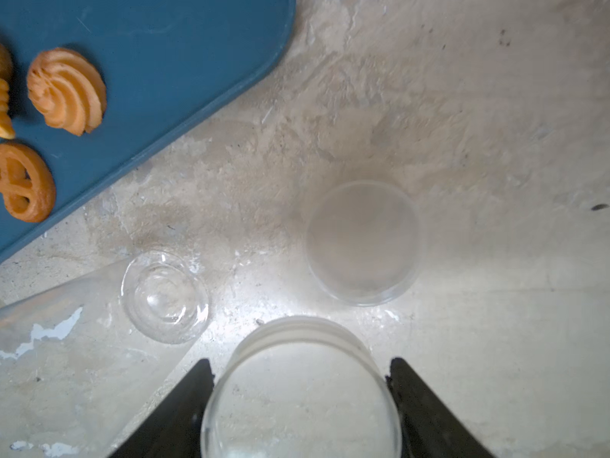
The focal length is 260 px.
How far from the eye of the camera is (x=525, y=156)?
5.22 inches

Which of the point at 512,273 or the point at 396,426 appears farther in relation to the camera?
the point at 512,273

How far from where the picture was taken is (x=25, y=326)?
17.9cm

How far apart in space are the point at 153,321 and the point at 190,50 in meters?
0.155

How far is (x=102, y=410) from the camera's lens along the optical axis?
0.609 ft

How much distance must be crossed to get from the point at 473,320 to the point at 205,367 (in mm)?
144

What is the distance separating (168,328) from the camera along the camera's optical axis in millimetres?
168

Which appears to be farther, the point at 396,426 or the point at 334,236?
the point at 334,236

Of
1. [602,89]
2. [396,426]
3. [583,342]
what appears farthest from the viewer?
[583,342]

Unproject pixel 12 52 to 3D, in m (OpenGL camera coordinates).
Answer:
(-0.169, 0.094, -0.143)

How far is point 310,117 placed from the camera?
5.43 inches

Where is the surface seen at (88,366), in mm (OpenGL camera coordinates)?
(-155, -92, -180)

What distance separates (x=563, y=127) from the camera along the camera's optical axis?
129mm

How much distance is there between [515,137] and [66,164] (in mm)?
251

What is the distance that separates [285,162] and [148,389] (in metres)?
0.176

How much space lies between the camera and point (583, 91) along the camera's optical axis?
126 mm

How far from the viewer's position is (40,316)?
0.578 feet

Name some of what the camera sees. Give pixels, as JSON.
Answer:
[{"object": "clear lid", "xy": [303, 396]}, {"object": "empty clear jar", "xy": [164, 295]}]
